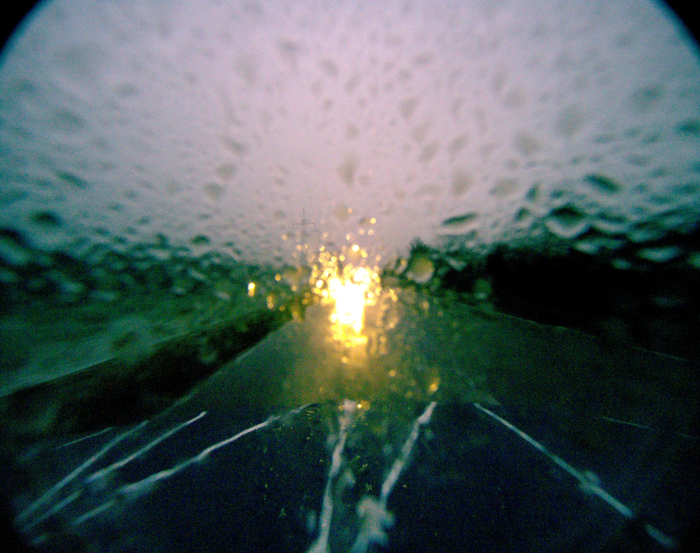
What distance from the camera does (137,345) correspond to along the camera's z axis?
1704 centimetres

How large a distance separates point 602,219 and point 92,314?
5584cm

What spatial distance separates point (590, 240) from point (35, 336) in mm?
41891

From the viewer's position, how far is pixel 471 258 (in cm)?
2807

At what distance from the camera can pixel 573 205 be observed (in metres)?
12.6

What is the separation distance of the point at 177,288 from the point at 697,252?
302 feet

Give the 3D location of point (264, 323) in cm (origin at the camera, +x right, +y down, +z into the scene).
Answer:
(-318, 163, 899)

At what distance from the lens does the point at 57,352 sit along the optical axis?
15962 mm

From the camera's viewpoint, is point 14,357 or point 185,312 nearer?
point 14,357

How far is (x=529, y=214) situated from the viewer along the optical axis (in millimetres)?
16434

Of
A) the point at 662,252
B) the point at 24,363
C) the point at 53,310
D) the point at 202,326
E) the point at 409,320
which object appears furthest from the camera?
the point at 53,310

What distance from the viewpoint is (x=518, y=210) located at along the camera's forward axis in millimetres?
16166

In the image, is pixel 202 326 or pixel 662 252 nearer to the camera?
pixel 662 252

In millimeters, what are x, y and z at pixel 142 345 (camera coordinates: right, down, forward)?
(-14422, 4580, 16957)

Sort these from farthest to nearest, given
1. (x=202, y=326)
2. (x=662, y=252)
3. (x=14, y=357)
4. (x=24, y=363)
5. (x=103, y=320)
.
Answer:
(x=103, y=320) → (x=202, y=326) → (x=14, y=357) → (x=24, y=363) → (x=662, y=252)

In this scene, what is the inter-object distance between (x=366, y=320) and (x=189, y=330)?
65.4 feet

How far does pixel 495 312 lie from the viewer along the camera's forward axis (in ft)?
33.6

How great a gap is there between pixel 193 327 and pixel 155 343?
5505mm

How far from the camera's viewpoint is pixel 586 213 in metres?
12.8

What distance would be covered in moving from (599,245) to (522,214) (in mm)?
4379

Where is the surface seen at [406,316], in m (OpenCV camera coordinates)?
(2.19, 1.50, 9.81)

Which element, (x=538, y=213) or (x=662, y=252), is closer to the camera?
(x=662, y=252)

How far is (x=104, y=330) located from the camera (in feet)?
73.7
